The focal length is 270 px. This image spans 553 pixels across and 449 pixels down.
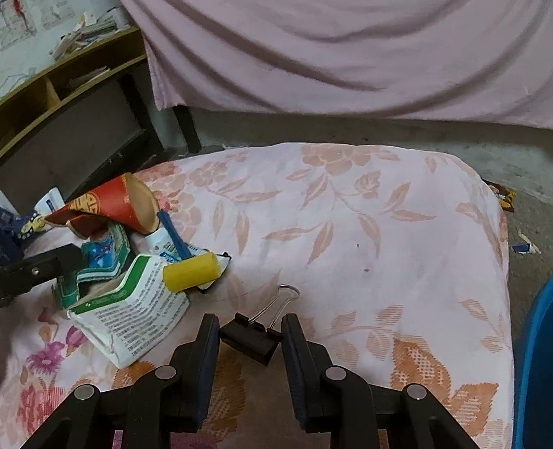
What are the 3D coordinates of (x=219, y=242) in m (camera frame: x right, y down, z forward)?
(-0.038, 0.012, 0.178)

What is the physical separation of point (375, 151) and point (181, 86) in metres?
1.01

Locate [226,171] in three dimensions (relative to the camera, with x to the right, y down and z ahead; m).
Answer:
(-0.040, -0.044, 0.219)

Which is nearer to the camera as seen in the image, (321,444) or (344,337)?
(321,444)

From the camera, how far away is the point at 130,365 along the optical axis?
10.9 cm

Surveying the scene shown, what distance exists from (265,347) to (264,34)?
0.92m

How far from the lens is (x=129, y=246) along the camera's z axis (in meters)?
0.17

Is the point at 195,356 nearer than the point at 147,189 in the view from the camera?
Yes

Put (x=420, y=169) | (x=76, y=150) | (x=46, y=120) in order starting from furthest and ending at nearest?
(x=76, y=150)
(x=46, y=120)
(x=420, y=169)

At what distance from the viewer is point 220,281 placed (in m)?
0.15

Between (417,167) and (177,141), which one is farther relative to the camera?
(177,141)

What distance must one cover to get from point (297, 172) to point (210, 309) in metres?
0.12

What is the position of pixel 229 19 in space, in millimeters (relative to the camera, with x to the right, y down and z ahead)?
(-128, -692, 706)

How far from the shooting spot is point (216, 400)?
0.316ft

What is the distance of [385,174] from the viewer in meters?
0.18

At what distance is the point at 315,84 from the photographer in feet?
2.65

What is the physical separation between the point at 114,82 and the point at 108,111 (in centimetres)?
15.8

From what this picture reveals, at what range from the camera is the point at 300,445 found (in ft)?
0.26

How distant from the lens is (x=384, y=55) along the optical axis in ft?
2.20

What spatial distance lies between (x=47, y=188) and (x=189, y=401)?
1.25 meters

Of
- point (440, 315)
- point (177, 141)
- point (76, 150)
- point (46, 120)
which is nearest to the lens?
point (440, 315)

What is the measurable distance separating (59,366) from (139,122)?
4.781 ft

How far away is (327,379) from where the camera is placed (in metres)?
0.07
